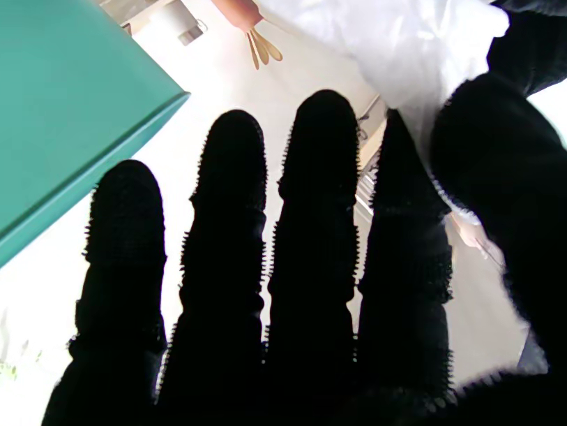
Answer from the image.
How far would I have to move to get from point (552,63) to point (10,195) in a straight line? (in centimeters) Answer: Best guess: 26.2 centimetres.
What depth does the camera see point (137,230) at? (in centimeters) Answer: Roughly 10.3 centimetres from the viewpoint.
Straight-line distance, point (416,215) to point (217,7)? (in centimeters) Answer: About 70.6 centimetres apart.
